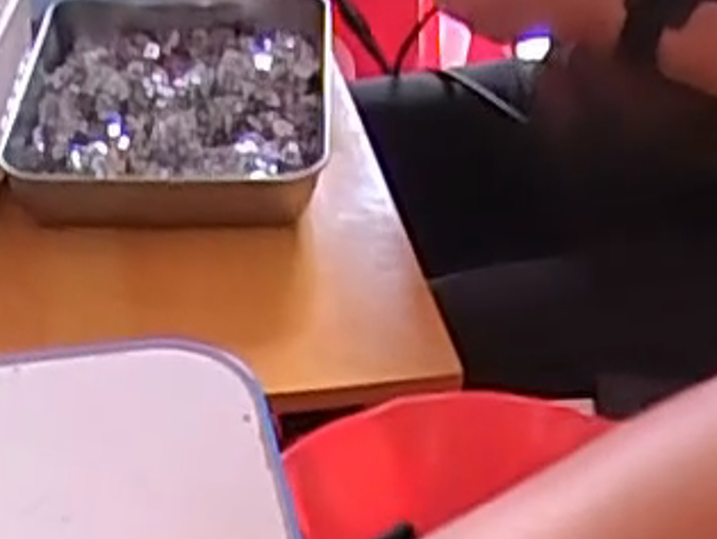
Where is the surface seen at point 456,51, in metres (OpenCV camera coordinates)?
(0.085, -0.194, 1.242)

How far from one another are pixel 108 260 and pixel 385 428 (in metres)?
0.235

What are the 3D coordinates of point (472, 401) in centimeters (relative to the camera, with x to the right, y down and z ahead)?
(5.5, 6.5, 68.5)

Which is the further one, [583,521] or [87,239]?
[87,239]

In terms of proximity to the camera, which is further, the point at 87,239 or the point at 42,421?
the point at 87,239

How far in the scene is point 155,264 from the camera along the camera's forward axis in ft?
2.687

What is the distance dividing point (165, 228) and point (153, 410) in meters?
0.353

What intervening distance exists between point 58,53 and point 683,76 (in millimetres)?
416

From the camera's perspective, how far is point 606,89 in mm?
865

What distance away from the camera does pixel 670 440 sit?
331mm

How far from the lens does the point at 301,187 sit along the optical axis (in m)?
0.831

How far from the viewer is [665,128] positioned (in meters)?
0.868

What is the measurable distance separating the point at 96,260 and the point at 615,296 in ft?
1.221

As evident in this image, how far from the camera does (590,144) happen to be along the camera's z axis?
0.901 meters

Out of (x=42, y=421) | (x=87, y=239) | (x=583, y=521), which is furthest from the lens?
(x=87, y=239)

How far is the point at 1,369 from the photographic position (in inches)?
19.53

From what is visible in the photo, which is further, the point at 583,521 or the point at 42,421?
the point at 42,421

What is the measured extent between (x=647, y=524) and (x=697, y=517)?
0.013 metres

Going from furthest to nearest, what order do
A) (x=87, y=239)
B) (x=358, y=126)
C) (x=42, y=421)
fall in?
1. (x=358, y=126)
2. (x=87, y=239)
3. (x=42, y=421)

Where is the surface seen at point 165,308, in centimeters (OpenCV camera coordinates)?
(-11.5, 2.3, 80.9)

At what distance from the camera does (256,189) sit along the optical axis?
817 mm

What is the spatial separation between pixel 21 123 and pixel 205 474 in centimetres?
49.9

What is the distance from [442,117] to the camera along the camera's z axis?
115.6cm
